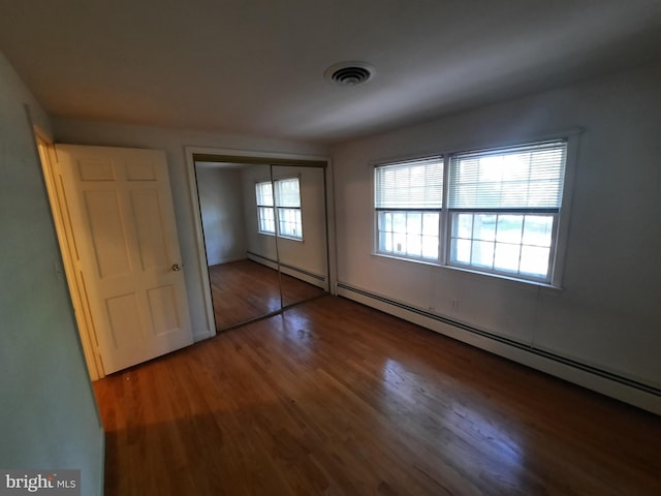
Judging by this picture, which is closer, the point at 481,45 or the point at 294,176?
the point at 481,45

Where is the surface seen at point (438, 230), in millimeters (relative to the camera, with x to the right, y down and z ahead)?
(1169, -185, 2902)

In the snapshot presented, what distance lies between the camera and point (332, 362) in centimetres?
260

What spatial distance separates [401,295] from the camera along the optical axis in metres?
3.37

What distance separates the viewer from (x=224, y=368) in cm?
258

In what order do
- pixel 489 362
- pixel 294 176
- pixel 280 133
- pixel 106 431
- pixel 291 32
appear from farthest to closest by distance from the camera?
pixel 294 176 → pixel 280 133 → pixel 489 362 → pixel 106 431 → pixel 291 32

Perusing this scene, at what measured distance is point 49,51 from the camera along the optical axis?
4.13 ft

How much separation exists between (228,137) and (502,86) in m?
2.60

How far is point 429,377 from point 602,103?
2403 millimetres

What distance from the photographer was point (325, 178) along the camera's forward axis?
401 centimetres

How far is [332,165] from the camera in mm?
3947

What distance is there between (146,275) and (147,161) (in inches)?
42.4

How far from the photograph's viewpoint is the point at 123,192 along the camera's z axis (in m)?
2.41

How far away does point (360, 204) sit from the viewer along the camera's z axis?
144 inches

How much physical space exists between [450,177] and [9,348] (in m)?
3.06

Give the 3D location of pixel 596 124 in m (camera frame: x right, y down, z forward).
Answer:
(1.87, -0.87, 1.88)

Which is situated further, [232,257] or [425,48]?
[232,257]

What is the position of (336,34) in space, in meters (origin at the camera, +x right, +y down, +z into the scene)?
(0.03, -0.97, 1.22)

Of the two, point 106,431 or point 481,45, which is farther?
point 106,431

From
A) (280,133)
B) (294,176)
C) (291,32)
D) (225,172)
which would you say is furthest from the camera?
(225,172)

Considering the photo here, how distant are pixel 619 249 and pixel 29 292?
3306 millimetres

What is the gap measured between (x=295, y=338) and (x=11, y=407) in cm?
244

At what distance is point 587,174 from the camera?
76.7 inches
